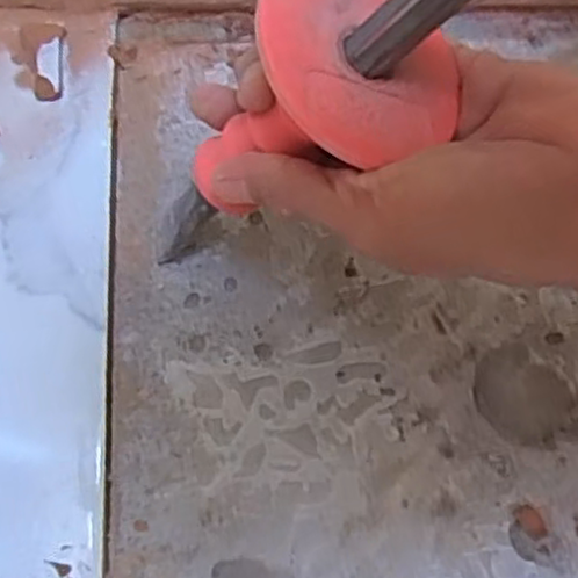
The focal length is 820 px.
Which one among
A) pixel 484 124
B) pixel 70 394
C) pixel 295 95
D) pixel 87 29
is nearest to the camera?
pixel 295 95

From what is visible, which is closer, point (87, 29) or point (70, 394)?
point (70, 394)

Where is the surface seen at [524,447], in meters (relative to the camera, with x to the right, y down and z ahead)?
(0.106, 0.072, 0.381)

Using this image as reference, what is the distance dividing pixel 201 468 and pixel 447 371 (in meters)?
0.122

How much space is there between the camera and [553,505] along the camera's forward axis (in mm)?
375

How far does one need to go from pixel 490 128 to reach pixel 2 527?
0.253m

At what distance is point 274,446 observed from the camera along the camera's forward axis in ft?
1.219

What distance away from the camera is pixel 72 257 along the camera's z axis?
376 millimetres

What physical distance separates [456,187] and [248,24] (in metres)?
0.231

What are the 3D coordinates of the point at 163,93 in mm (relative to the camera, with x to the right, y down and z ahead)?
(-65, -100, 413)

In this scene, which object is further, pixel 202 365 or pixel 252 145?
pixel 202 365

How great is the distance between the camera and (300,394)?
0.378 meters

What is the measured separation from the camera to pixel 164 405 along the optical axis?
1.216 ft

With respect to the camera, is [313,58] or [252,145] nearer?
[313,58]

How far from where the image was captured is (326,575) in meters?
0.359

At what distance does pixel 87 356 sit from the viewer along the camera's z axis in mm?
368

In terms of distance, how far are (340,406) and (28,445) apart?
141 mm

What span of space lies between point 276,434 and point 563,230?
18.1 centimetres

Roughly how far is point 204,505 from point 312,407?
6.5cm

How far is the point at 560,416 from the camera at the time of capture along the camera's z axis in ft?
1.275

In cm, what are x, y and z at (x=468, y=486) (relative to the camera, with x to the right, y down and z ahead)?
(7.9, 8.8, 37.5)

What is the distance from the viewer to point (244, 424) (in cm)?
37.3

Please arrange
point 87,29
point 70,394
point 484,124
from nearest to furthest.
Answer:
point 484,124 → point 70,394 → point 87,29
